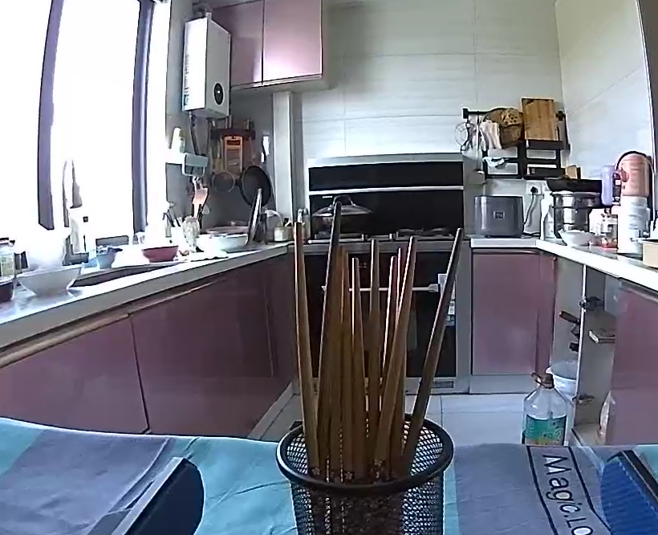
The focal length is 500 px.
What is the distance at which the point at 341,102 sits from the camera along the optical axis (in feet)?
9.28

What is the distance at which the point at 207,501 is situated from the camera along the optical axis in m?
0.34

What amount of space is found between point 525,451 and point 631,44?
184.0 cm

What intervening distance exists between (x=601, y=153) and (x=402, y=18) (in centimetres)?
144.6

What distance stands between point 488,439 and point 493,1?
2461 mm

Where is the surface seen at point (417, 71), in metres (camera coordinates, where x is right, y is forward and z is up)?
(0.486, 2.714, 1.166)

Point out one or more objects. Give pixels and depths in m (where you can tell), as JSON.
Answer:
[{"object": "chopsticks", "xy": [369, 356], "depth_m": 0.283}, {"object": "mesh holder", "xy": [371, 532]}]

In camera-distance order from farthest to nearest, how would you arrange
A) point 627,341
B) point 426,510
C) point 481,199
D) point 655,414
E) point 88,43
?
point 481,199 → point 88,43 → point 627,341 → point 655,414 → point 426,510

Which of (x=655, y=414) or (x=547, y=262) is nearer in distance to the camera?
(x=655, y=414)

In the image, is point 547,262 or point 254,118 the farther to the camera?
point 254,118

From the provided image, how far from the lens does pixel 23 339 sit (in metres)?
0.77

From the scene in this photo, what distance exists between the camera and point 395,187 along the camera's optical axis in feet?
8.81

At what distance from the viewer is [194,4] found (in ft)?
8.04

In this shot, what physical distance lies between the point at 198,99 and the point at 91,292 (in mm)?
1668

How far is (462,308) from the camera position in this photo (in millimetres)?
2294

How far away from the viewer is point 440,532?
21.7cm

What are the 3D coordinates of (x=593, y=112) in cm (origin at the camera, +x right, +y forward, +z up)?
(123.8, 205.4, 79.0)

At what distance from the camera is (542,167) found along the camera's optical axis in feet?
8.50
